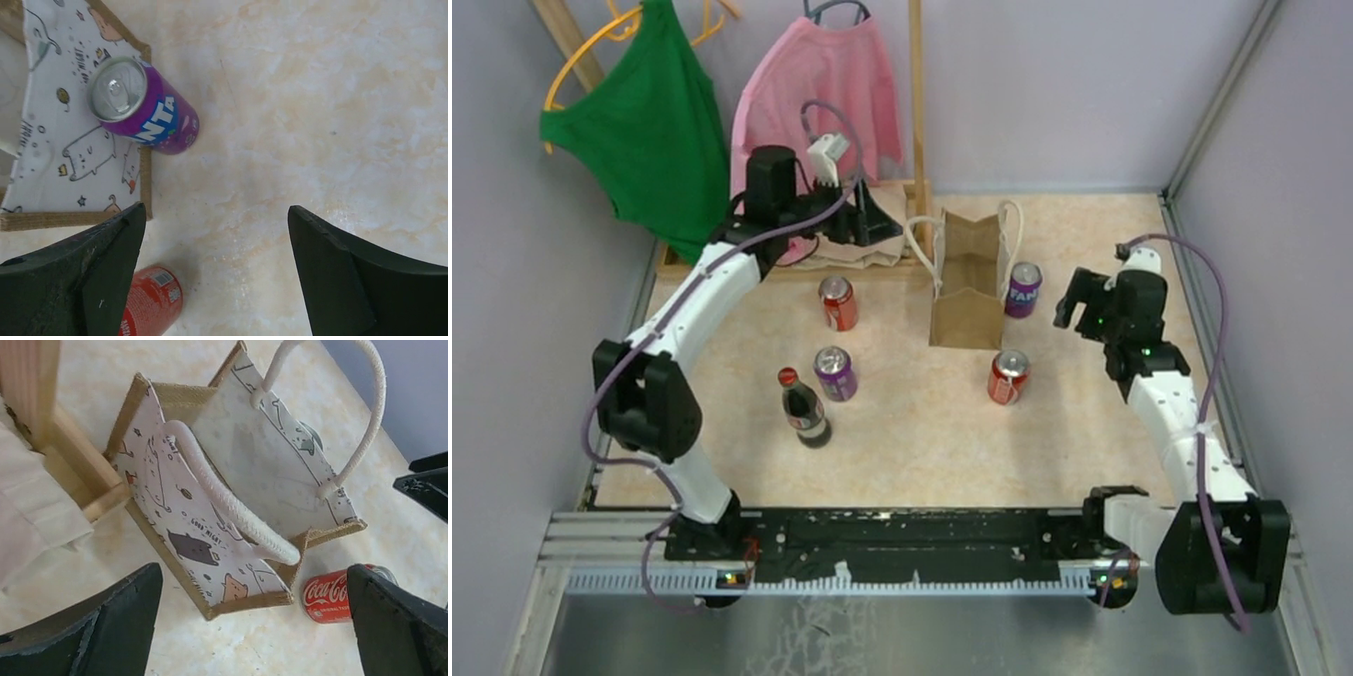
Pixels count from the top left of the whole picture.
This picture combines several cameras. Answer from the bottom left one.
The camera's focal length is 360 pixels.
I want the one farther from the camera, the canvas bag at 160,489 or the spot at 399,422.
The spot at 399,422
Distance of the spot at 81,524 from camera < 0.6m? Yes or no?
Yes
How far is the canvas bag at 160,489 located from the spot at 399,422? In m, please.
0.588m
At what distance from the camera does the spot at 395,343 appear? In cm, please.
64.4cm
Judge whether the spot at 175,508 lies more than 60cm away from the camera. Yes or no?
No
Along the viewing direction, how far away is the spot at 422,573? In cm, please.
60.7cm
